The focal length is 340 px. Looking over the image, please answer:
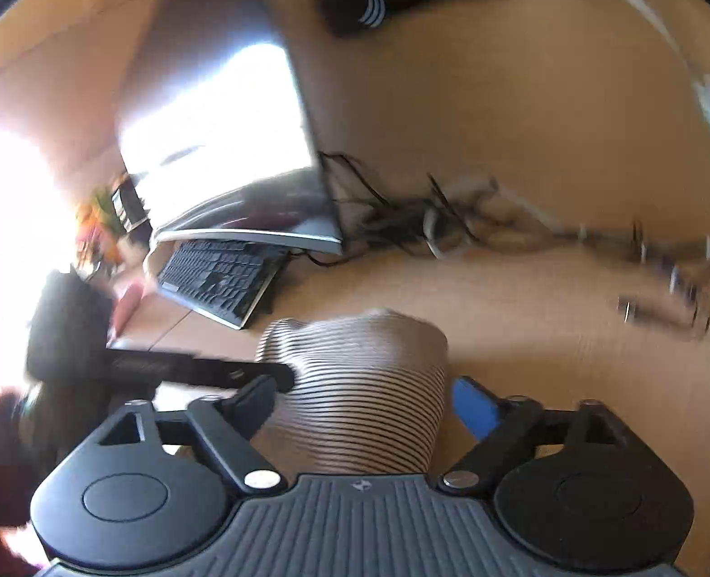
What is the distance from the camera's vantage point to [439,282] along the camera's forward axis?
1.238 feet

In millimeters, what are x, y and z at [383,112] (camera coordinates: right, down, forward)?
(38, -249, 426)

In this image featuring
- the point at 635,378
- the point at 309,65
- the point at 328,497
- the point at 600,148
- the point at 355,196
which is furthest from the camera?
the point at 355,196

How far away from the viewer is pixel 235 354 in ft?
1.336

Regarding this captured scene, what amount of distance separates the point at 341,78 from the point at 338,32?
0.075 metres

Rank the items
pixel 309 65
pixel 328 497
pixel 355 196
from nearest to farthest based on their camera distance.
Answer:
pixel 328 497 → pixel 309 65 → pixel 355 196

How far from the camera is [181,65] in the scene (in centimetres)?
35.8

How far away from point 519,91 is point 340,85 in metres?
0.264

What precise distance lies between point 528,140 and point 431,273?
200 millimetres

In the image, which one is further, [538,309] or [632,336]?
[538,309]

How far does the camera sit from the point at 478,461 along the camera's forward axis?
0.196ft

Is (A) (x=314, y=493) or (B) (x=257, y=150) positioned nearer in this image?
(A) (x=314, y=493)

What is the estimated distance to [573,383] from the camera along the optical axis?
21.6 centimetres

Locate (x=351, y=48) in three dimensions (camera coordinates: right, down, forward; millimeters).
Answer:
(-7, -339, 385)

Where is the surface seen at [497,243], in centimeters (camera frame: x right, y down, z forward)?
(17.9, -5.9, 39.2)

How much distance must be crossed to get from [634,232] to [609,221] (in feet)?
0.112

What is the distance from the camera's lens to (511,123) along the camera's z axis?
1.044 ft

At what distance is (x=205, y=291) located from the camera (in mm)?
531

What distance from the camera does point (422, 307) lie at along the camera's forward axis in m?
0.354

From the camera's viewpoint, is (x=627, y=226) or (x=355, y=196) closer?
(x=627, y=226)

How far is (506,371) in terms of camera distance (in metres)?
0.253

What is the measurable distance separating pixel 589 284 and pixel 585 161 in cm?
13.6

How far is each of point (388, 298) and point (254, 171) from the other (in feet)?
0.723
